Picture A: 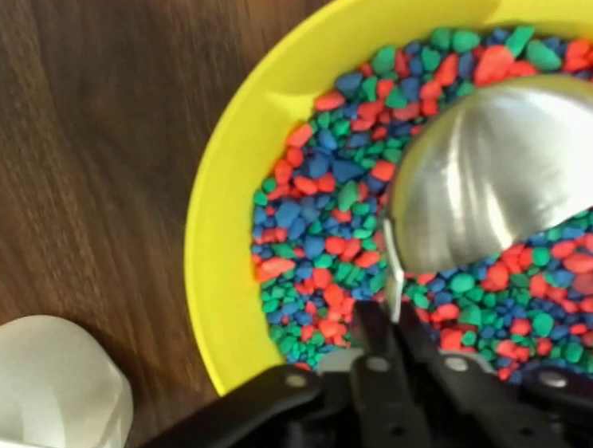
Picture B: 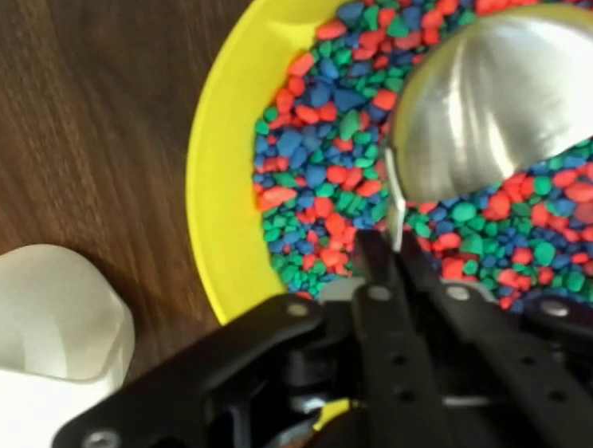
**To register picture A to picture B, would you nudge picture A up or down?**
up

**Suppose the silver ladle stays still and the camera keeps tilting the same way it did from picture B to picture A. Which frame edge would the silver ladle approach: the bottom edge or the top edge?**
the bottom edge

